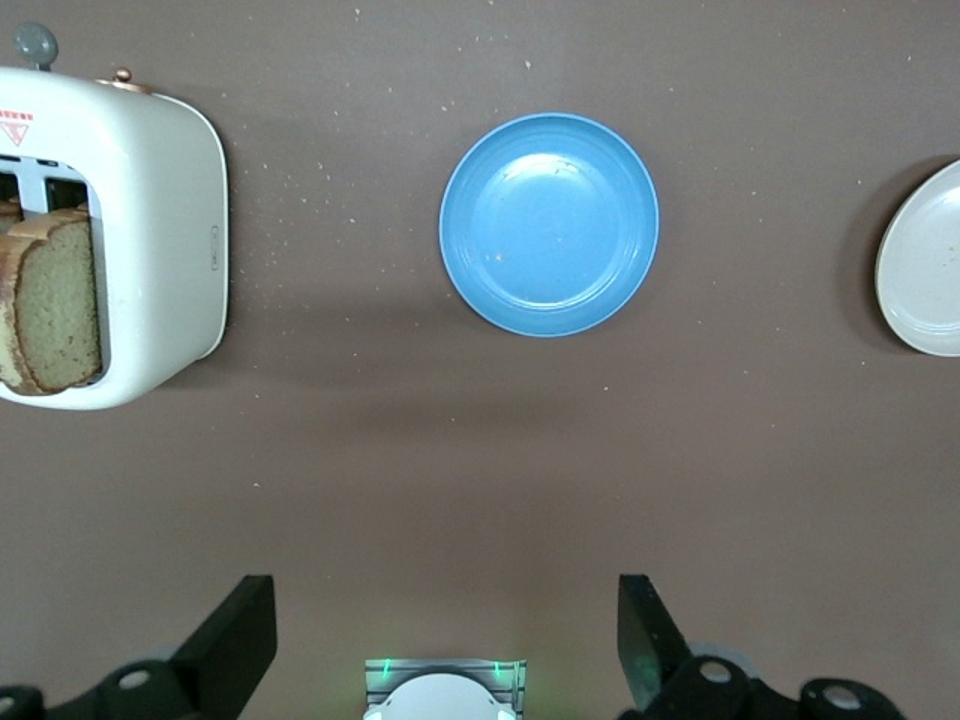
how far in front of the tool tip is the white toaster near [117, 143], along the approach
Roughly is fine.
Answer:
22 cm
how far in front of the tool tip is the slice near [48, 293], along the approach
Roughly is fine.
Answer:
19 cm
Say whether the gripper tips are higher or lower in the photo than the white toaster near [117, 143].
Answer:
lower
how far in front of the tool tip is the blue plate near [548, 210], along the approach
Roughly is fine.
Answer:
39 cm
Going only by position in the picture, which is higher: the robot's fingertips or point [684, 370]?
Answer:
point [684, 370]
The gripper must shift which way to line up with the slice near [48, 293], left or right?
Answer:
left
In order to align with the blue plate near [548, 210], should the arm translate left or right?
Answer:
right
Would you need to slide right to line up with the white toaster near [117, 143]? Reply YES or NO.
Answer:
NO
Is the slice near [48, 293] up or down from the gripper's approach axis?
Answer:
up
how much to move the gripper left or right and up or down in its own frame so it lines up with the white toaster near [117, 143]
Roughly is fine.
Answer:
left 22 cm, up 18 cm
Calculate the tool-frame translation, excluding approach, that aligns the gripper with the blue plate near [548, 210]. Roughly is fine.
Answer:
right 7 cm, up 17 cm
